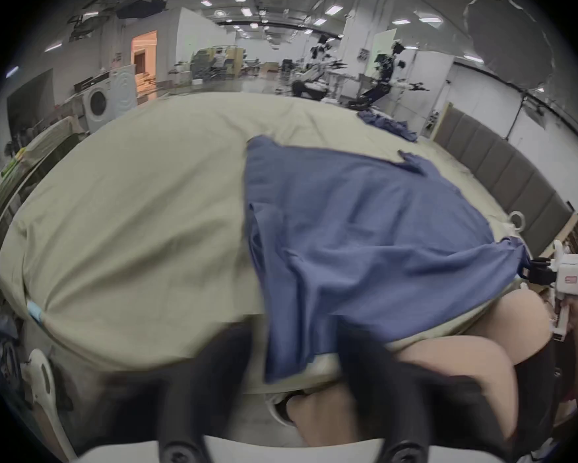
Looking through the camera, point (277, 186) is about twenty-five centimetres away.
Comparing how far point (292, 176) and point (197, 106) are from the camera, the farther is point (197, 106).
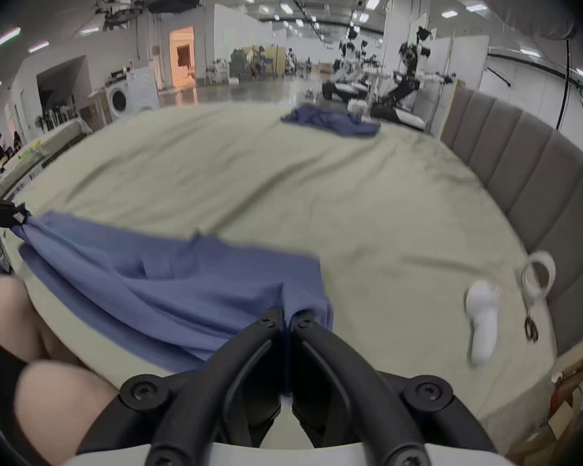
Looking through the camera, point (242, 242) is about twenty-seven centimetres away.
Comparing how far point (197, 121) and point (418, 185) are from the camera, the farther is point (197, 121).
